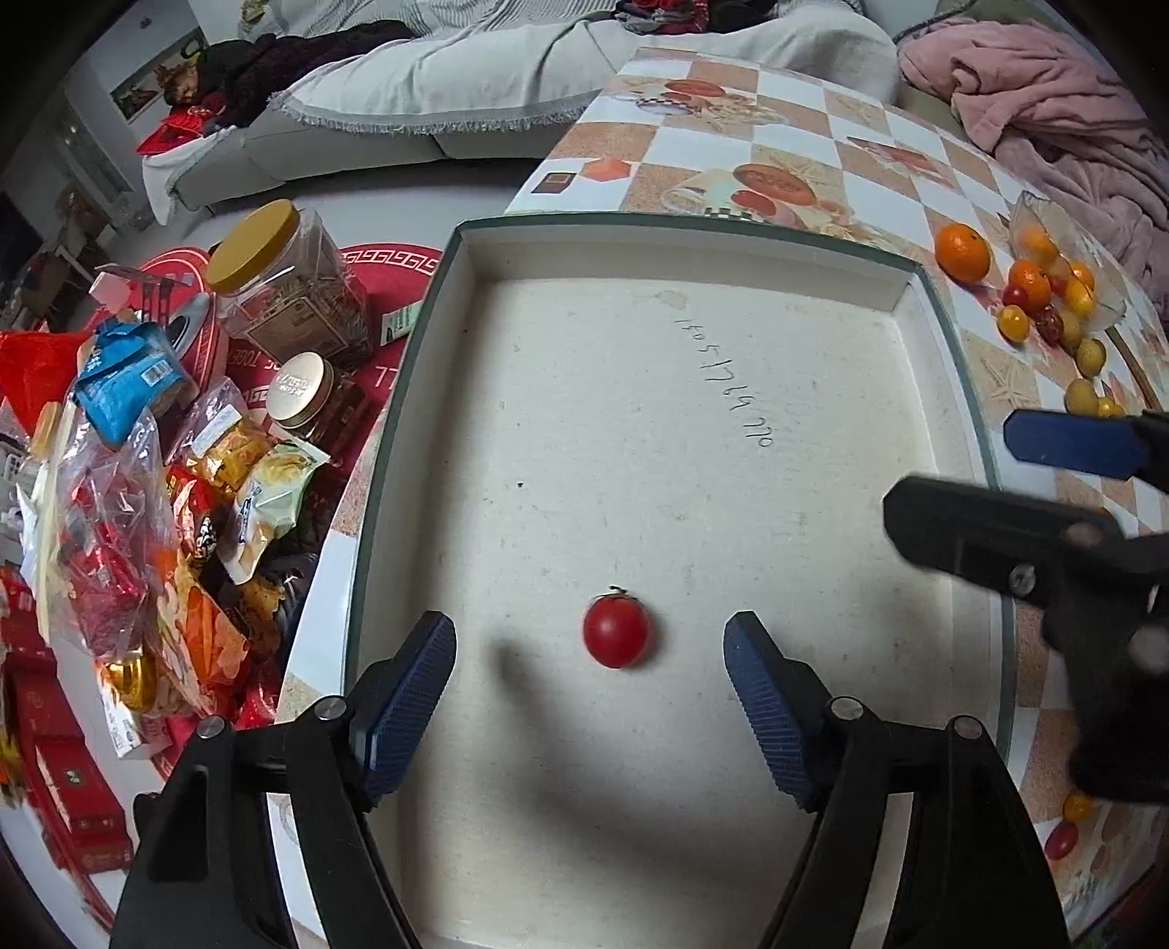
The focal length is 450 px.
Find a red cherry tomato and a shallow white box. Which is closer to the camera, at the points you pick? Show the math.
Red cherry tomato: pixel (616, 628), depth ≈ 12.2 cm
Shallow white box: pixel (731, 453), depth ≈ 15.4 cm
Depths: 12.2 < 15.4
Closer to the camera: red cherry tomato
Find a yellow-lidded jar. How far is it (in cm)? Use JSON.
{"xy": [286, 285], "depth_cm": 29.9}
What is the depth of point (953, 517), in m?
0.066
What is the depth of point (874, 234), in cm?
19.5
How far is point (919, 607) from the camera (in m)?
0.132
